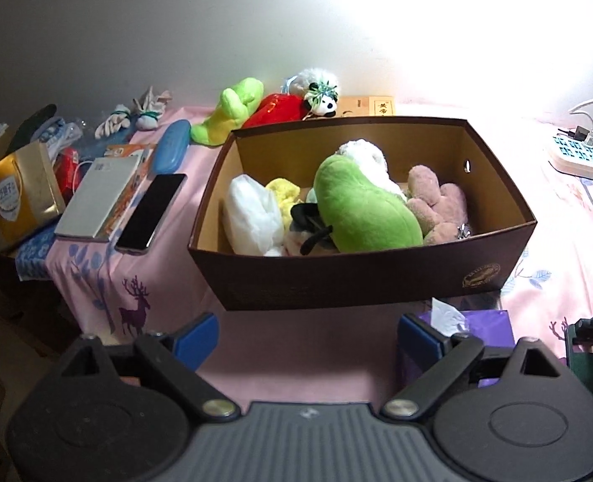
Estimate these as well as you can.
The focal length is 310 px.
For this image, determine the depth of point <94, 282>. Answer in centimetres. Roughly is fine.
Maybe 45 centimetres.
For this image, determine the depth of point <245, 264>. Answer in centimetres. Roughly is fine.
Maybe 26 centimetres.
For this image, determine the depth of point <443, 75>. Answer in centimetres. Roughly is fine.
Maybe 55 centimetres.
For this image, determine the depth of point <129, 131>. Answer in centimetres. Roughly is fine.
Maybe 71 centimetres.
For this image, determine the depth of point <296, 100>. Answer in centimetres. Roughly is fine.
Maybe 58 centimetres.
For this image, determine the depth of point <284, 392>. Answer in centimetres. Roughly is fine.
Maybe 27 centimetres.
